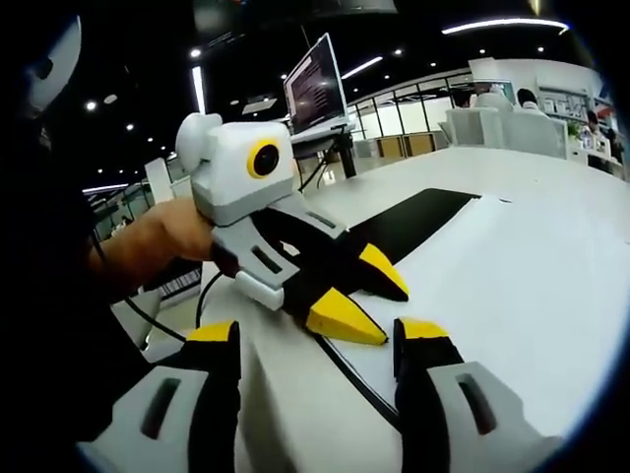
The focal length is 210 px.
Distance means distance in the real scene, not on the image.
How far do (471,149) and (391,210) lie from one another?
2.654 feet

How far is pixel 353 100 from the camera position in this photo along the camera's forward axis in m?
5.21

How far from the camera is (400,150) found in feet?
16.71

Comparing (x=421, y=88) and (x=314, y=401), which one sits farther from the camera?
(x=421, y=88)

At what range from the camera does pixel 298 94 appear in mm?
538

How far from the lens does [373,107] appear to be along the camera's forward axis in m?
5.07

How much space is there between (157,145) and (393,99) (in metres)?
6.59

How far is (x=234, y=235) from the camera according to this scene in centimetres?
12.9

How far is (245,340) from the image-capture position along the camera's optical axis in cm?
13.8

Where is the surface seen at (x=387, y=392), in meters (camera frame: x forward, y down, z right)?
(0.077, 0.080, 0.036)

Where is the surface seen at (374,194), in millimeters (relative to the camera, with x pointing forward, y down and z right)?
(390, -77, 114)

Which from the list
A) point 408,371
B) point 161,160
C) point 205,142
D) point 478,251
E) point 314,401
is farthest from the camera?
point 161,160

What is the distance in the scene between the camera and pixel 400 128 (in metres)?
4.94

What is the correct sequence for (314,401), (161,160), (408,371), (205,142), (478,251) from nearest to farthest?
1. (408,371)
2. (314,401)
3. (205,142)
4. (478,251)
5. (161,160)

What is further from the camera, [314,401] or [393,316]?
[393,316]

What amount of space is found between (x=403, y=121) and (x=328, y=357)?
615.3 centimetres

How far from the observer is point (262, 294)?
0.11m

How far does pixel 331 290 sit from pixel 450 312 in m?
0.08

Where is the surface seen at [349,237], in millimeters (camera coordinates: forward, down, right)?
(152, 3, 25)

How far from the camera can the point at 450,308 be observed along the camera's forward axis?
0.363 ft

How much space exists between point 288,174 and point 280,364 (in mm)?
135

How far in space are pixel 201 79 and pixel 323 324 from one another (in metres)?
3.57

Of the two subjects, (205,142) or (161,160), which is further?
(161,160)
